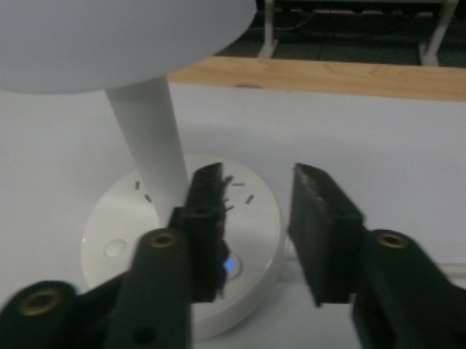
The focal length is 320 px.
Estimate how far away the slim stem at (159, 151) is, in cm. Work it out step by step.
Physical span: about 2.1 cm
Opposite edges: (133, 158), (179, 146)
Apparent span = sqrt((179 - 133)^2 + (158 - 146)^2) = 48 px
Depth = focal length * physical span / apparent span = 320 * 2.1 / 48 = 14.0 cm
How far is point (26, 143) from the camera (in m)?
0.29
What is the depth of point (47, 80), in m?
0.07
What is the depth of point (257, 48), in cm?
164.2
